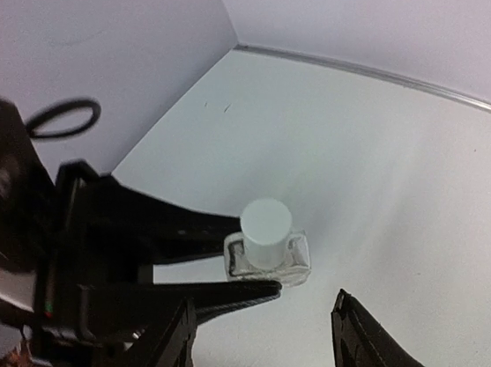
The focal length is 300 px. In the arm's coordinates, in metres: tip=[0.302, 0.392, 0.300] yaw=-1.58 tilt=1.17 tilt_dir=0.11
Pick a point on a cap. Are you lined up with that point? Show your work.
Cap: pixel (265, 231)
Where the gripper would land if lowered straight down: (334, 348)
Offset right in the picture ≈ 0.003 m
Offset up in the picture ≈ 0.022 m
Picture right, in the arm's axes = (cos(yaw), sin(yaw)) = (cos(-1.58), sin(-1.58)) = (-0.009, -1.000)
Picture up, in the arm's axes = (-sin(yaw), cos(yaw)) = (1.000, -0.009)
Move = offset right × picture right + offset up × picture up = 0.003 × (-0.009, -1.000) + 0.022 × (1.000, -0.009) = (0.022, -0.003) m
New position = tip + move = (0.302, 0.392) + (0.022, -0.003) = (0.324, 0.389) m
Length of the move = √(0.022² + (-0.003)²) = 0.022 m
Lined up (within 0.02 m)? 0.022 ≥ 0.02, so no
